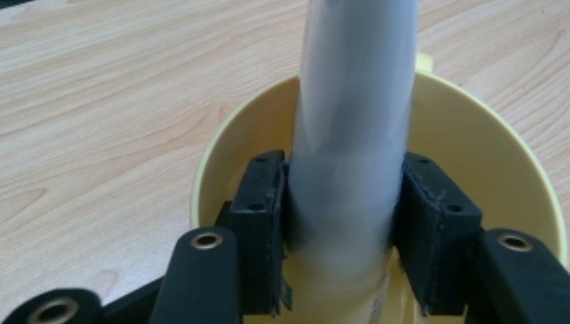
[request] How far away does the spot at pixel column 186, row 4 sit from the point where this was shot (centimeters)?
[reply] 29.0 centimeters.
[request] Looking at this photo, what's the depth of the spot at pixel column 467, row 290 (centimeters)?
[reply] 7.4 centimeters.
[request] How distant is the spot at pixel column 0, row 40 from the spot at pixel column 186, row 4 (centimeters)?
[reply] 12.9 centimeters.
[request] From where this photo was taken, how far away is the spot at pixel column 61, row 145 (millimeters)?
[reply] 218 millimeters.
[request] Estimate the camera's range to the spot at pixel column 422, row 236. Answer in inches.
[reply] 3.1 inches.
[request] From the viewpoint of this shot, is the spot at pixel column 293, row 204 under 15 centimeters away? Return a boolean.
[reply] True
